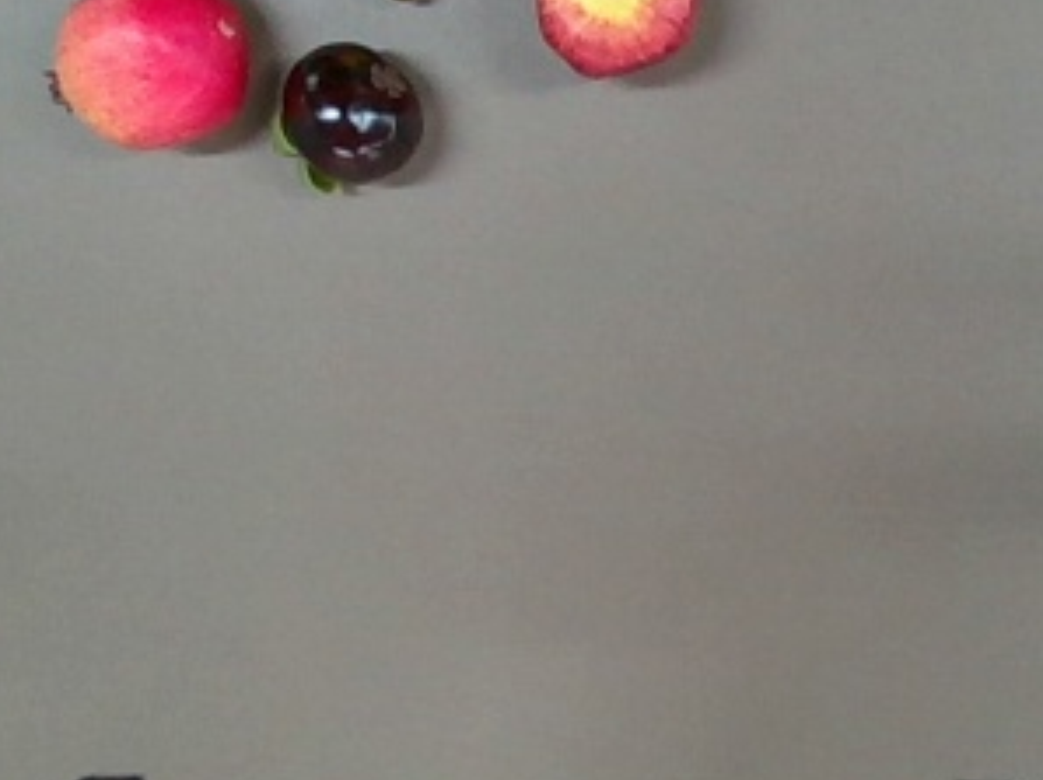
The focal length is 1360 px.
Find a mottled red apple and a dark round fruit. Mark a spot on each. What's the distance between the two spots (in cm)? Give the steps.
Mottled red apple: at (152, 54), depth ≈ 55.6 cm
Dark round fruit: at (348, 117), depth ≈ 57.2 cm
Offset across the image ≈ 8.1 cm
Depth offset = 57.2 - 55.6 = 1.6 cm
Distance = sqrt(offset across the image^2 + depth offset^2) = sqrt(8.1^2 + 1.6^2) = 8.3 cm
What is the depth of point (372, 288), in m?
0.635
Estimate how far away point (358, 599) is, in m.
0.663
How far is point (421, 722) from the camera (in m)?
0.673
